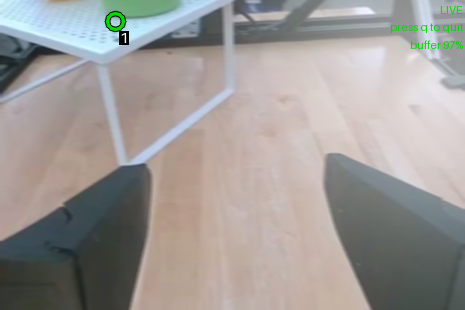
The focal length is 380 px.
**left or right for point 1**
Left, as far as I can tell.

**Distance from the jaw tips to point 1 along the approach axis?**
I'd say 35.4 cm.

